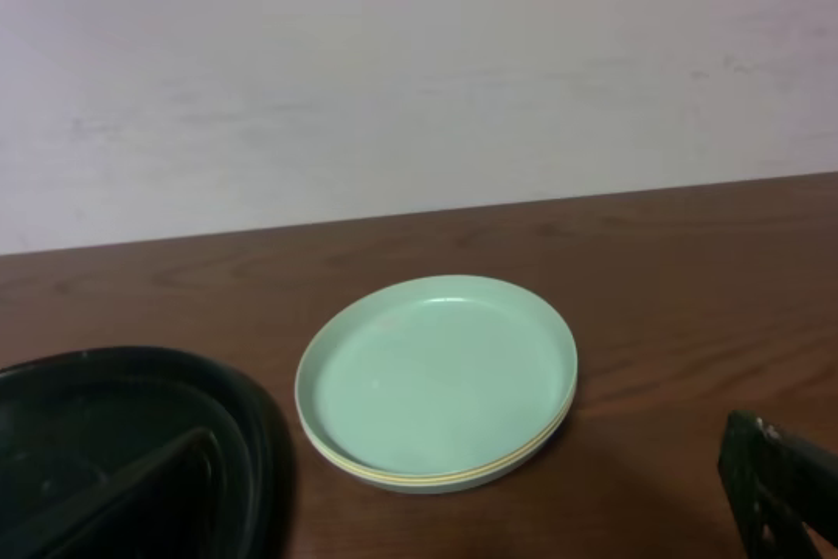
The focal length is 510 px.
Q: State the distance between the gripper fingertips and the plate seen at (438, 367).
A: 257 millimetres
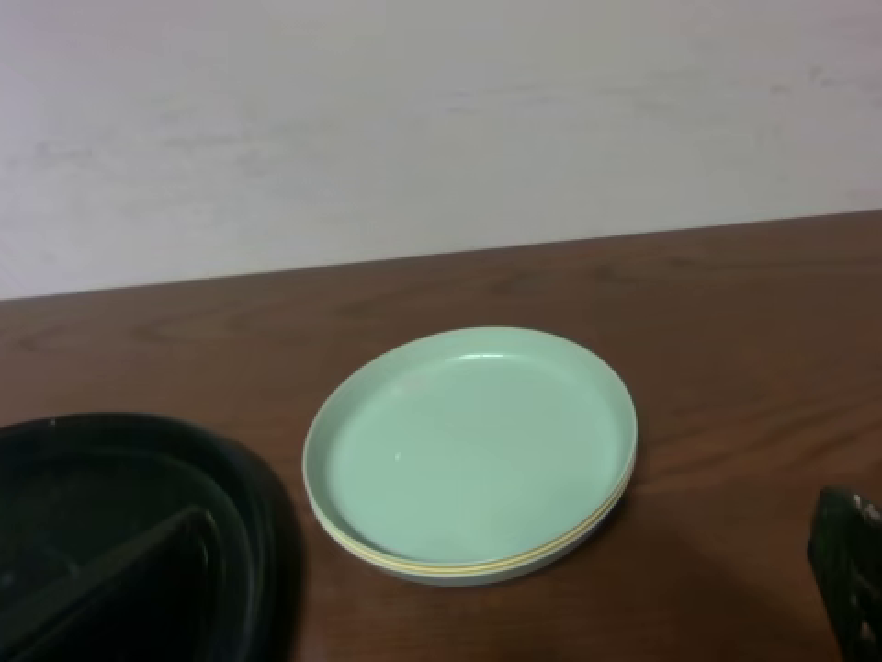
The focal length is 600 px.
Q: State the distance between the gripper fingertips and the plate seen at (469, 449).
A: 251 millimetres
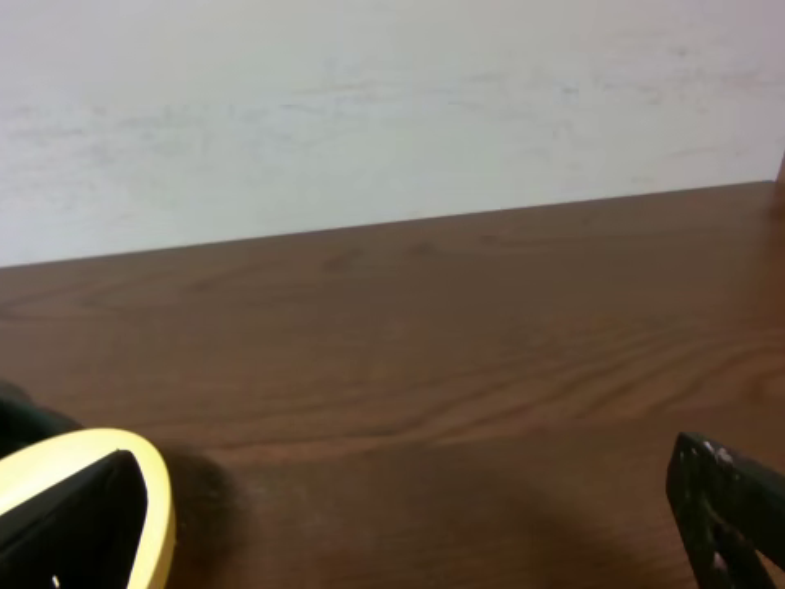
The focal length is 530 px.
Q: State the distance between the gripper fingertips and the yellow plate seen at (38, 467).
A: 278 millimetres
